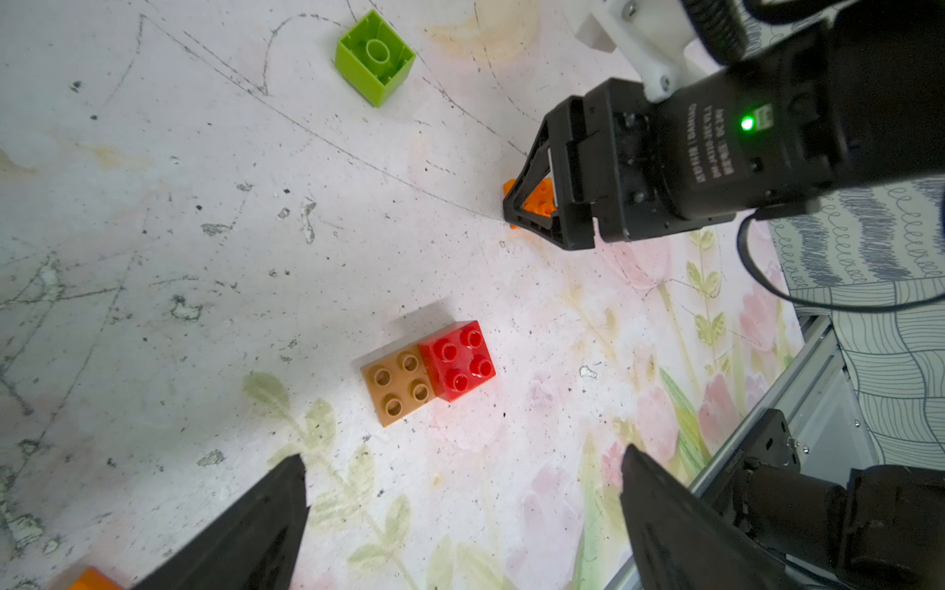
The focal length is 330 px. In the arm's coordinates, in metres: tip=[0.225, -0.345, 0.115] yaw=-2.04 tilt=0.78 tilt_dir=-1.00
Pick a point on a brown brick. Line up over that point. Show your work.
Brown brick: at (399, 392)
Where the gripper would land: (388, 419)
Error right in the picture ≈ 0.006 m
Error up in the picture ≈ 0.013 m
Picture right, in the arm's axes = (cos(yaw), sin(yaw)) = (cos(-2.04), sin(-2.04)) = (-0.452, -0.892)
Picture up, in the arm's axes = (-sin(yaw), cos(yaw)) = (0.892, -0.452)
Move = error right * picture right + error up * picture up = 0.006 * (-0.452, -0.892) + 0.013 * (0.892, -0.452) = (0.009, -0.011) m
Target = tip + move = (0.225, -0.345) + (0.009, -0.011) = (0.234, -0.356) m
Distance to move = sqrt(0.009^2 + (-0.011)^2) = 0.014 m
Lined up before moving (within 0.02 m)? 0.014 < 0.02, so yes
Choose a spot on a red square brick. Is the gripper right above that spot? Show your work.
Red square brick: at (458, 359)
Where the gripper would land: (388, 419)
Error right in the picture ≈ 0.032 m
Error up in the picture ≈ 0.030 m
Picture right, in the arm's axes = (cos(yaw), sin(yaw)) = (cos(-2.04), sin(-2.04)) = (-0.452, -0.892)
Picture up, in the arm's axes = (-sin(yaw), cos(yaw)) = (0.892, -0.452)
Move = error right * picture right + error up * picture up = 0.032 * (-0.452, -0.892) + 0.030 * (0.892, -0.452) = (0.012, -0.042) m
Target = tip + move = (0.225, -0.345) + (0.012, -0.042) = (0.237, -0.387) m
Distance to move = sqrt(0.012^2 + (-0.042)^2) = 0.044 m
Lined up (within 0.02 m)? 0.044 >= 0.02, so no
